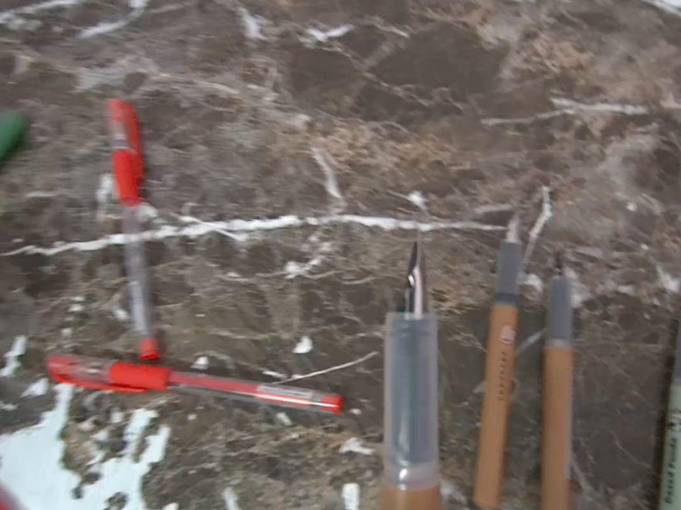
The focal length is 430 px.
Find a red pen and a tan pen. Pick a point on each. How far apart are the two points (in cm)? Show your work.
Red pen: at (86, 371), depth ≈ 21.0 cm
Tan pen: at (504, 316), depth ≈ 19.1 cm
Offset in the image plane ≈ 20.1 cm
Depth offset = 21.0 - 19.1 = 1.9 cm
Total distance = sqrt(offset in the image plane^2 + depth offset^2) = sqrt(20.1^2 + 1.9^2) = 20.2 cm
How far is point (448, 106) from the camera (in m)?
0.23
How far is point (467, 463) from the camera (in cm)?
18.8
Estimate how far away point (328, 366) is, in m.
0.20
